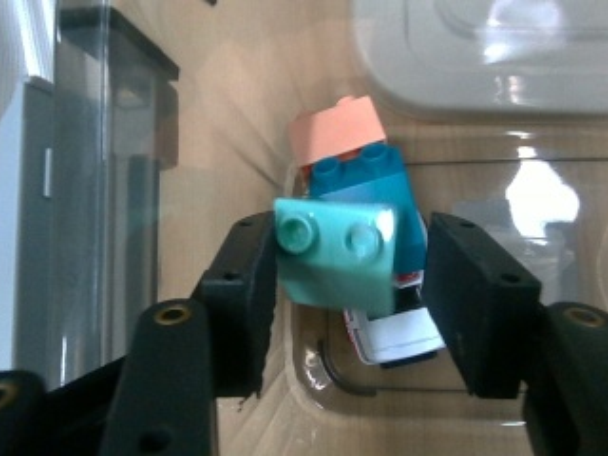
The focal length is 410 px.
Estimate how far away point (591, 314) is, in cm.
6.7
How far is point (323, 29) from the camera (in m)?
0.192
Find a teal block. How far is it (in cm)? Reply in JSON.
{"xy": [335, 236], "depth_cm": 12.1}
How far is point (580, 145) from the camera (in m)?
0.178
